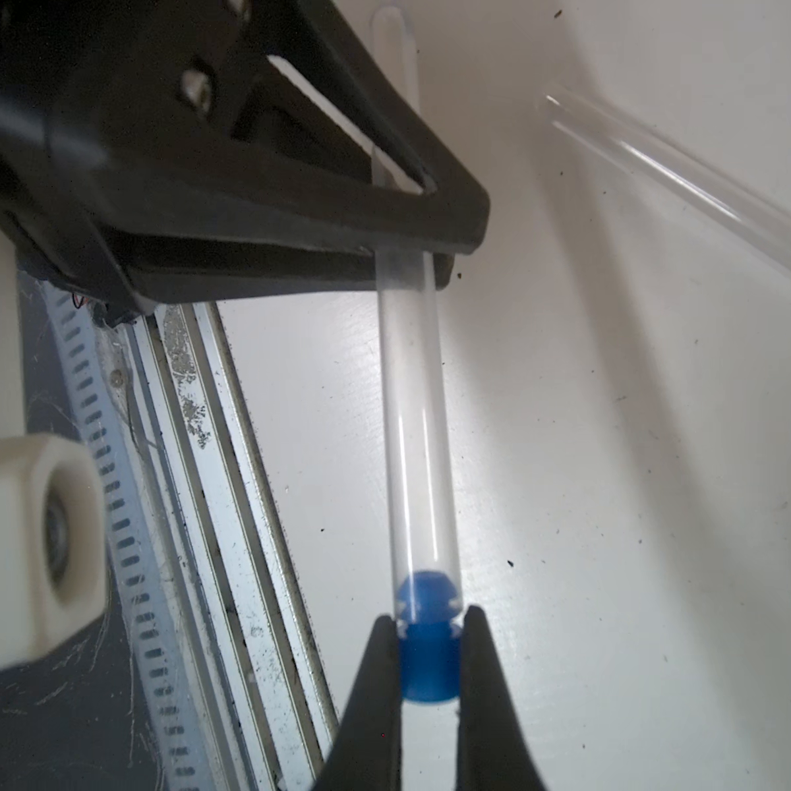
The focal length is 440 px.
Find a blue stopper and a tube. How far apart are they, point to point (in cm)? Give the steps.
Blue stopper: at (426, 594), depth ≈ 8.9 cm
Tube: at (422, 498), depth ≈ 9.4 cm
Gap across the image ≈ 1.7 cm
Depth gap = 9.4 - 8.9 = 0.5 cm
Straight-line distance = √(gap across the image² + depth gap²) = √(1.7² + 0.5²) = 1.8 cm
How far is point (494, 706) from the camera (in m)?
0.07
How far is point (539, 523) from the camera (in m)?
0.19
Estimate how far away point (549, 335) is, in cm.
18.9
